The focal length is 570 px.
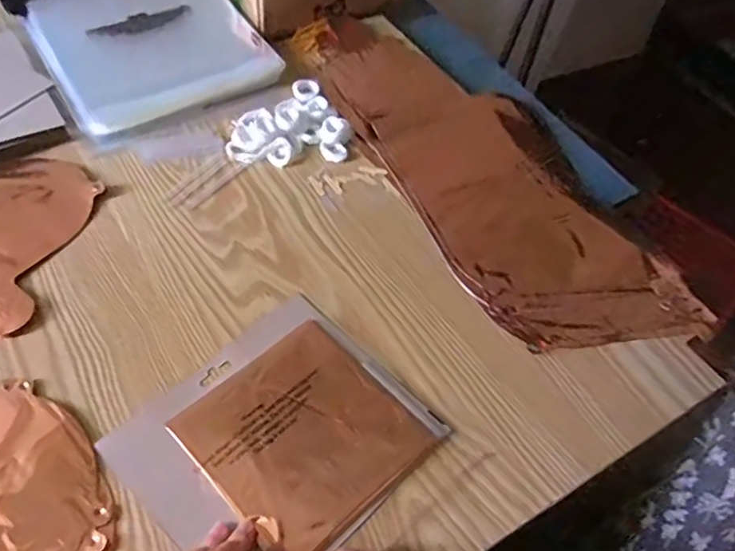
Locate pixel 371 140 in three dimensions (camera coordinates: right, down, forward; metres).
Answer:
(0.002, -0.135, 0.602)

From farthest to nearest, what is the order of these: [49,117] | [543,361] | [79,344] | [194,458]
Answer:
[49,117] → [543,361] → [79,344] → [194,458]

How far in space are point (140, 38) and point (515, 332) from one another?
19.82 inches

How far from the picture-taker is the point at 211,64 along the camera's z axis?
62.3 centimetres

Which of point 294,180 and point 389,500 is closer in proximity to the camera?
point 389,500

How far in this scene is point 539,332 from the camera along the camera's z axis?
489mm

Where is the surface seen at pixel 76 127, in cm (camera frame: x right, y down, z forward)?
(-28.0, -14.1, 54.0)

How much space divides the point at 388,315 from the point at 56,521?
11.32 inches

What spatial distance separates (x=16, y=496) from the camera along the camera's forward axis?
13.63 inches

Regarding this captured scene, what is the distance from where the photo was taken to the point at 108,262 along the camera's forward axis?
1.539 feet

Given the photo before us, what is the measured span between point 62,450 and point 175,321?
0.414ft

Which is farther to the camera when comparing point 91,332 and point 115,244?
point 115,244

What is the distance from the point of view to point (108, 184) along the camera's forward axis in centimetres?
51.6

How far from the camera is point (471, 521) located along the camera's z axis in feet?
1.27

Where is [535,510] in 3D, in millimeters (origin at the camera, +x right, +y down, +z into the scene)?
(116, 165, 397)

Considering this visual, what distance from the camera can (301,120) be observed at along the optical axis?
58.9 cm

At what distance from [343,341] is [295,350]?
40mm

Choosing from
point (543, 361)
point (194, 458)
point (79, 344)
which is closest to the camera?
point (194, 458)

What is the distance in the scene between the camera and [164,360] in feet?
1.39

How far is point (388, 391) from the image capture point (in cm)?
43.2

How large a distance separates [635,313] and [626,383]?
0.238 feet

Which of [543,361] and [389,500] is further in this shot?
[543,361]

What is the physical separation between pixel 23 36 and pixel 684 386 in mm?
726
